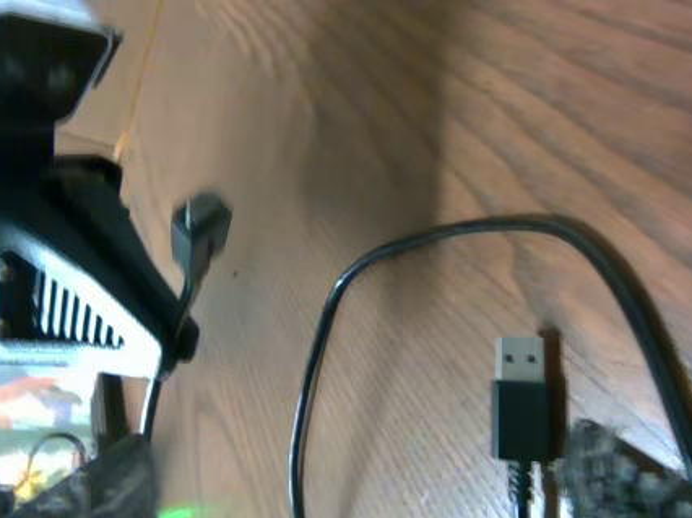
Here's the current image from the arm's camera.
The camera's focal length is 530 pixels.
What is the lateral distance, with direction, from the gripper tips to the wood grain located at (660, 119)? Reply in plain English. -> For the fingers to line up with the wood grain located at (660, 119), the hand should shift 7.6 cm right.
How far in front of the tool tip does the wood grain located at (660, 119) sit along the gripper's pointing direction, ignoring sideways offset? Reply in plain English. -> The gripper's remaining advance to be level with the wood grain located at (660, 119) is 6.1 cm.
Estimate the vertical offset, in the gripper's own frame, from the end-effector axis to the wood grain located at (660, 119). Reply in plain English. -> For the arm to point straight at the wood grain located at (660, 119), its up/down shift in the gripper's own frame is 5.6 cm up.
